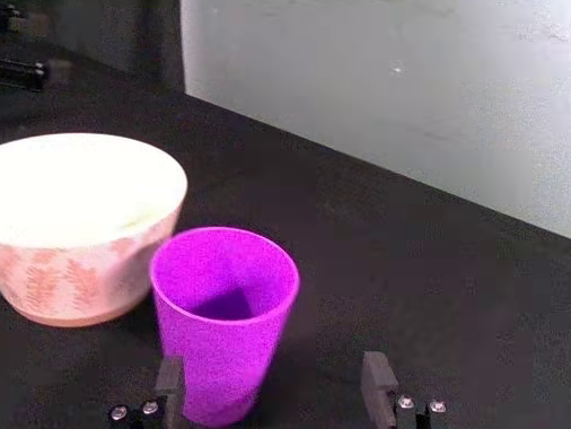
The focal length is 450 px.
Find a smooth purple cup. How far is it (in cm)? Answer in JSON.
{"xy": [225, 282], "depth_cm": 23.4}
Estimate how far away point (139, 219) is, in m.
0.322
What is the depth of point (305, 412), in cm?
23.2
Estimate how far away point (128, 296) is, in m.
0.256
